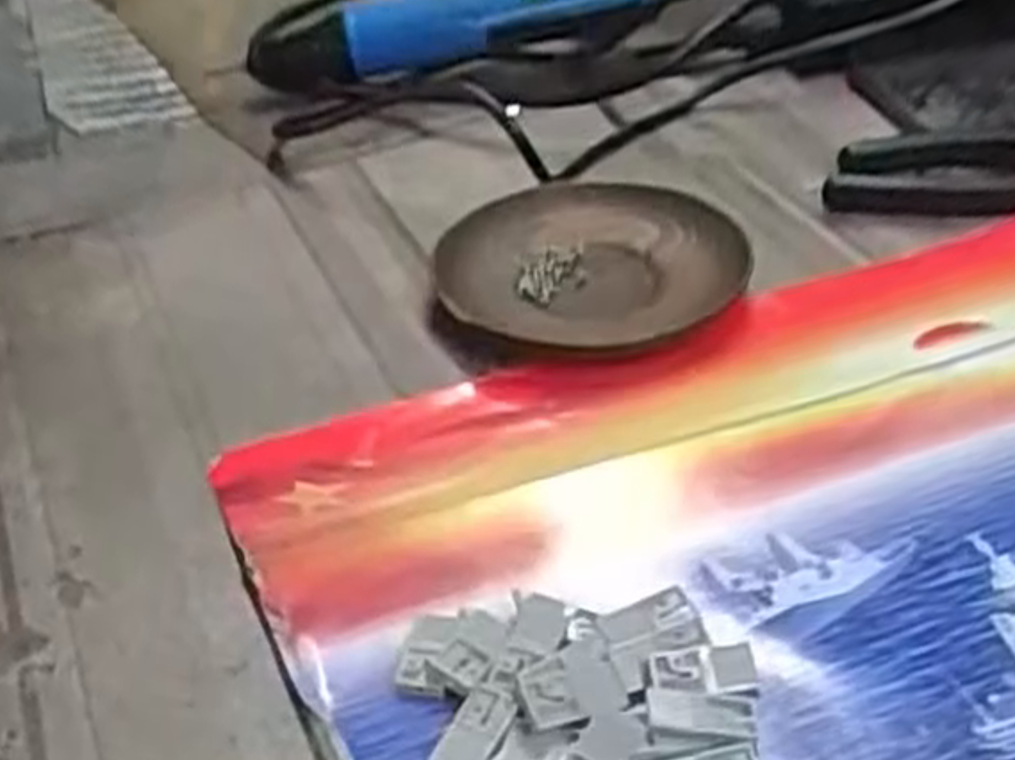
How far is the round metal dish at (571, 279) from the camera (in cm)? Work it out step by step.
Endpoints: (430, 267), (751, 267)
Actual span ≈ 12.1 cm
Span in pixels = 751 - 430 = 321 px
Focal length ≈ 1310 px
Depth = focal length * actual span / span in pixels = 1310 * 12.1 / 321 = 49.4 cm
